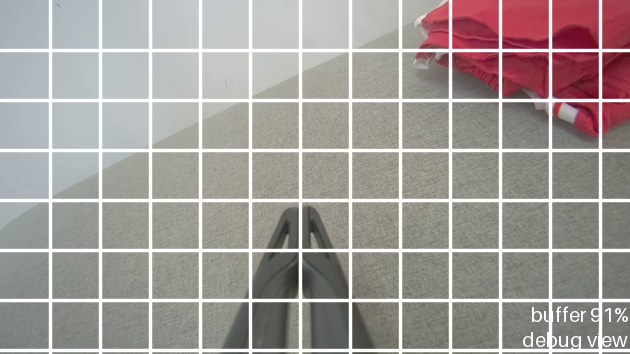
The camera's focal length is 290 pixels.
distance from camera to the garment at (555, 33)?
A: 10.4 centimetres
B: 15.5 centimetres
B
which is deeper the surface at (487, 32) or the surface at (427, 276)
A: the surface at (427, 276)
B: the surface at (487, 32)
B
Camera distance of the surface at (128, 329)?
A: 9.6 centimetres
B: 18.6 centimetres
B
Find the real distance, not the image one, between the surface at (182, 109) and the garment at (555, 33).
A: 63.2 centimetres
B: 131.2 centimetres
A
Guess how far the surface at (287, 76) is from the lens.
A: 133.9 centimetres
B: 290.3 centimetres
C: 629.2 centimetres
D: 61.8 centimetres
D
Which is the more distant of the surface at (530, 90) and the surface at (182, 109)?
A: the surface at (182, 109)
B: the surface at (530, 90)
A
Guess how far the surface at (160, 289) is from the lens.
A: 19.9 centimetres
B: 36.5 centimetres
A
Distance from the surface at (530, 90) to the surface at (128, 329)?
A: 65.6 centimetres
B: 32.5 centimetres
B
